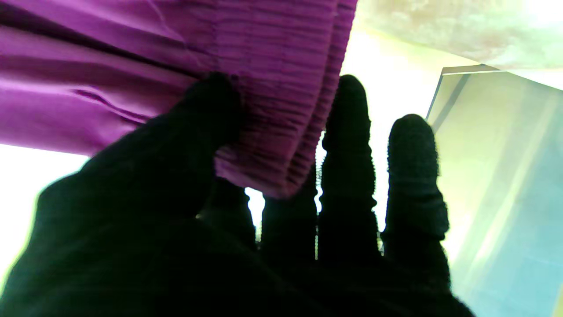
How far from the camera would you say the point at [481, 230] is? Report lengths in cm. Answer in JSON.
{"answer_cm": 36.3}
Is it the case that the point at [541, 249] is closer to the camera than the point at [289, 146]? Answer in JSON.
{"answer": false}
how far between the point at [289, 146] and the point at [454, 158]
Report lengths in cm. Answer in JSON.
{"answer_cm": 35.8}
